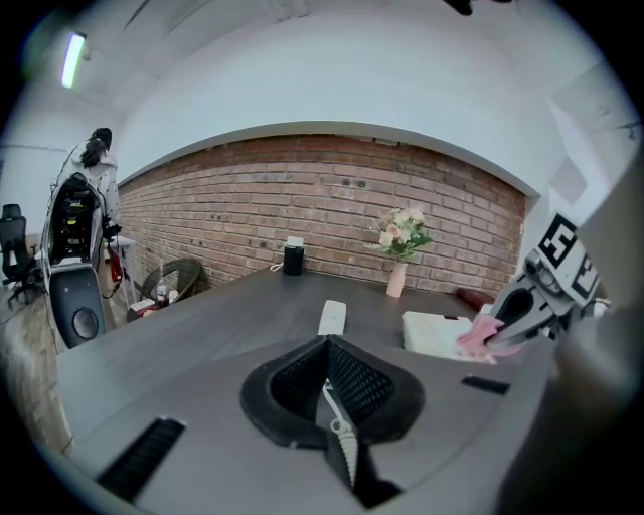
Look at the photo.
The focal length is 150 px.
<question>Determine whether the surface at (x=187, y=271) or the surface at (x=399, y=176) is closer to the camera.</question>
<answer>The surface at (x=399, y=176)</answer>
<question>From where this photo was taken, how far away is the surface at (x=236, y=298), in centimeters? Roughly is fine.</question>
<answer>36 cm</answer>
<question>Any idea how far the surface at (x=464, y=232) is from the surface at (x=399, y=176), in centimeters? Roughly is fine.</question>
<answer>43 cm</answer>
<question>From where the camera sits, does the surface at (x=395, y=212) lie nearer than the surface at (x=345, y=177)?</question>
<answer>Yes</answer>
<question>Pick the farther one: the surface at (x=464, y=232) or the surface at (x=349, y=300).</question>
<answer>The surface at (x=464, y=232)</answer>
